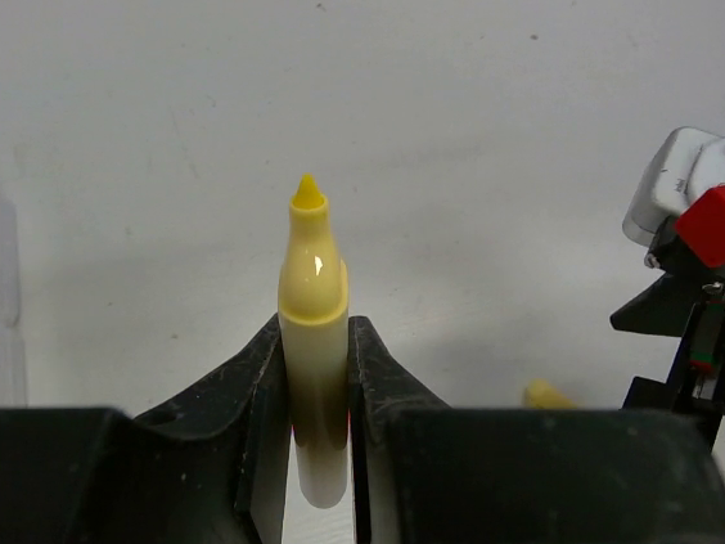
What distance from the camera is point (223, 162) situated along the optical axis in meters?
0.37

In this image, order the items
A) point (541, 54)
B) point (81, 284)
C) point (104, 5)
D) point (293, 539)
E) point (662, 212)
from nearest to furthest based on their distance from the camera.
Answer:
point (293, 539), point (662, 212), point (81, 284), point (104, 5), point (541, 54)

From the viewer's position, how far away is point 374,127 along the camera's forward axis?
413mm

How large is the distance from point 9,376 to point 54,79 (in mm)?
223

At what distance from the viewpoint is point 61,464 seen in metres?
0.03

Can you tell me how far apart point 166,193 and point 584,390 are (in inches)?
13.38

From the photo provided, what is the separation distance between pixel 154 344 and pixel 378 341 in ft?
0.82

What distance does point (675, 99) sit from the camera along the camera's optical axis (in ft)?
1.65

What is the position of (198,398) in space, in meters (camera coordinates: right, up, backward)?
(-0.028, -0.021, -0.084)

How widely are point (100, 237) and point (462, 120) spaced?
30.1cm

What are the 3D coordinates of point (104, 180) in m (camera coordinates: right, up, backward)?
(-0.183, 0.065, -0.348)

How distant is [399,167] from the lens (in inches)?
15.98

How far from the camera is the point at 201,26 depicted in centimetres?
40.6

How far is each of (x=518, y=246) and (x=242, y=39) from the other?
0.28m

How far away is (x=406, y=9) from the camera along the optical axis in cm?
46.1

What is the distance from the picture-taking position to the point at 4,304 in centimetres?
28.6

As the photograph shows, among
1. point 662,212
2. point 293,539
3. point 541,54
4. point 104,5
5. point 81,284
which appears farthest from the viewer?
point 541,54

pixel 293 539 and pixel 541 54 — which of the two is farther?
pixel 541 54

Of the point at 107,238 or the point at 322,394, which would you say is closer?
the point at 322,394

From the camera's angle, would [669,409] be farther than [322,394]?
Yes

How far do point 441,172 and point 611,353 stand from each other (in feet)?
0.63

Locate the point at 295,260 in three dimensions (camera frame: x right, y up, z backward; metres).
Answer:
(-0.014, 0.002, -0.100)

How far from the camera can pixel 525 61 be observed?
0.47 m
